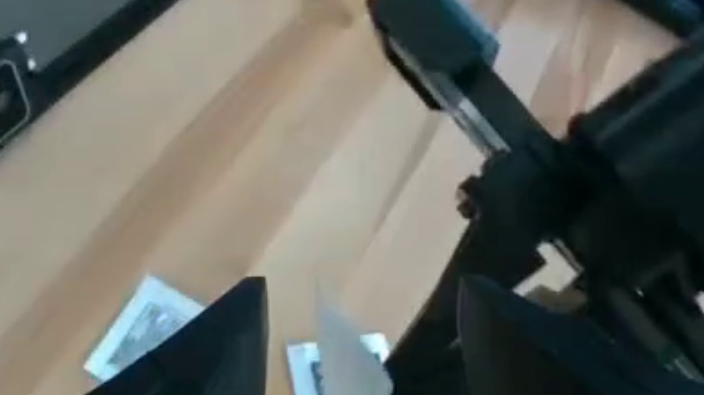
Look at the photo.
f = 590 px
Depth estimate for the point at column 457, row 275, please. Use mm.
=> It's roughly 168 millimetres from the lens.
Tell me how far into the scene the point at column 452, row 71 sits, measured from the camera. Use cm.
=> Estimated at 15.8 centimetres.
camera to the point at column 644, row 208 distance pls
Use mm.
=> Around 143 millimetres.
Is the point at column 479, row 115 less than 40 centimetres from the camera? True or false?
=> true
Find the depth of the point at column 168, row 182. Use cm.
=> Depth: 31.4 centimetres.
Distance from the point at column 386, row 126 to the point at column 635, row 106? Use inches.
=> About 9.4 inches, straight-line.
